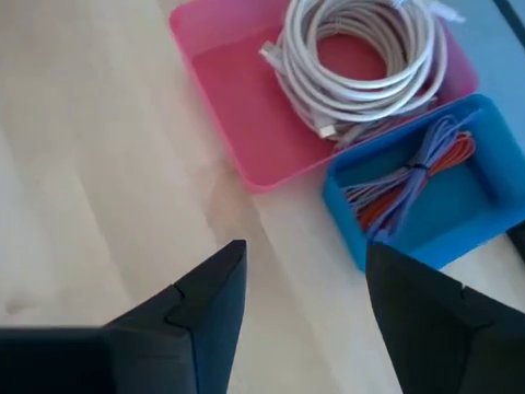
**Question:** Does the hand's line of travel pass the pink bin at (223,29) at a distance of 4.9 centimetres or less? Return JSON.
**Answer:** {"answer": false}

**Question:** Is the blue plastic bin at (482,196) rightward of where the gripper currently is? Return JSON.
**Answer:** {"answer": true}

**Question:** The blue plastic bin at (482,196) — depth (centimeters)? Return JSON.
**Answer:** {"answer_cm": 39}

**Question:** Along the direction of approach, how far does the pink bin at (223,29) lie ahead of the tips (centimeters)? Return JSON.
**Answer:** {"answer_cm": 30}

